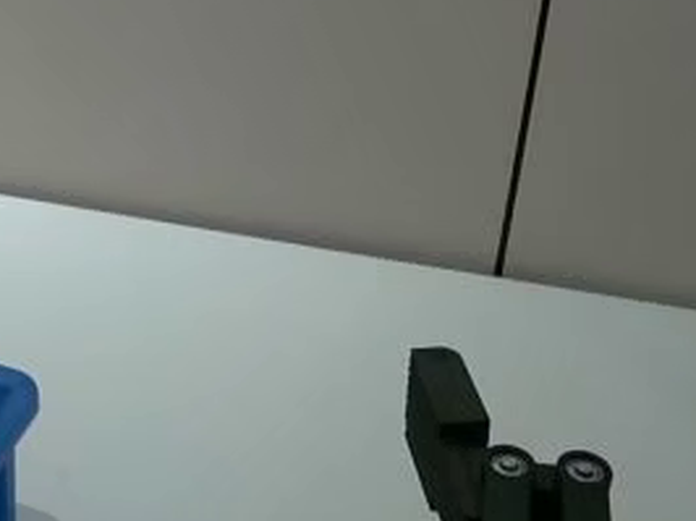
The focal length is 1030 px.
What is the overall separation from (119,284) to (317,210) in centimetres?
12.4

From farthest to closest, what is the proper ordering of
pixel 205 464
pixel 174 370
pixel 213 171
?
pixel 213 171 → pixel 174 370 → pixel 205 464

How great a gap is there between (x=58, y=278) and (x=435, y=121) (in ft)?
0.715

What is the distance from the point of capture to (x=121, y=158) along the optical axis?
599mm

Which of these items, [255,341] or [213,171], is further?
[213,171]

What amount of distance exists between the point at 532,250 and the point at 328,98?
0.455 ft

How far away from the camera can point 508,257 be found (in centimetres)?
59.6

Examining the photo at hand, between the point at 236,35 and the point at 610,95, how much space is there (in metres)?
0.194

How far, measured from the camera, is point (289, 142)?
580 mm

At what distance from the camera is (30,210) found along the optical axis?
1.949 feet

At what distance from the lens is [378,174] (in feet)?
1.908

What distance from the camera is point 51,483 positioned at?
416 millimetres

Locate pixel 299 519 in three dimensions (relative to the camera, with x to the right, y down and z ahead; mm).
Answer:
(-21, 100, 421)

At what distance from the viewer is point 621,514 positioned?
0.449 meters

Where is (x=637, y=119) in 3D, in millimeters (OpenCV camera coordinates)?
(144, -73, 548)

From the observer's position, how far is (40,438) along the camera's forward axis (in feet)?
1.435

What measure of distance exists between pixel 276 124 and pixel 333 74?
4.5 centimetres

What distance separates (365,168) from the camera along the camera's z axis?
581 millimetres

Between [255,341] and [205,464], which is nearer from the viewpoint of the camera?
[205,464]

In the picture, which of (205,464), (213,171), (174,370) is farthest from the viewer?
(213,171)

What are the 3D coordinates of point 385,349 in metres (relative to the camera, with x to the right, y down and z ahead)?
(0.017, 0.042, 0.523)

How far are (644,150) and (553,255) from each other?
0.076 meters
